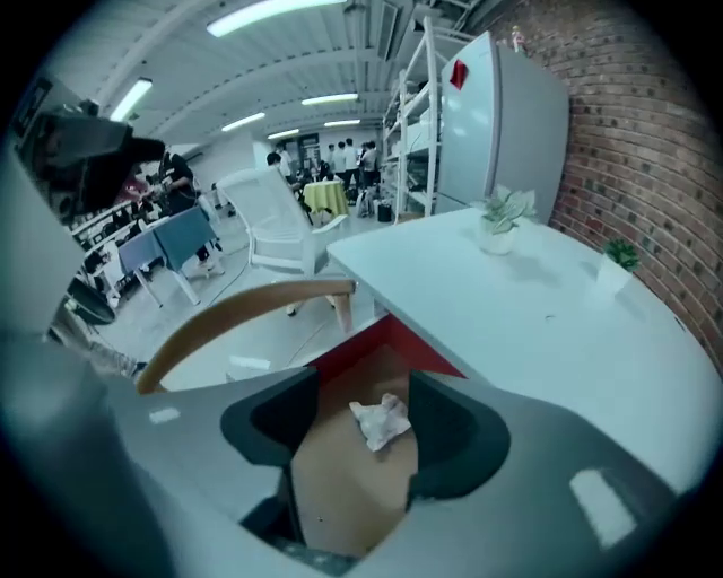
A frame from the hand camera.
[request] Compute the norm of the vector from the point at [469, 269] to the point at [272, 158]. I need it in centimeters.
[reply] That's roughly 263.7cm.
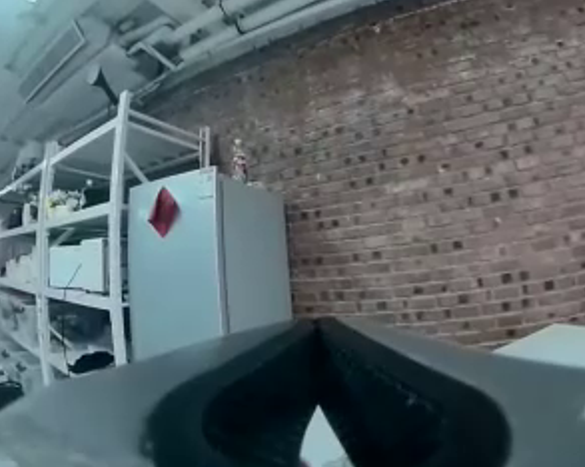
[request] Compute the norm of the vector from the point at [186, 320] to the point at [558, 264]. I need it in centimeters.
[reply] That's roughly 142.7cm.
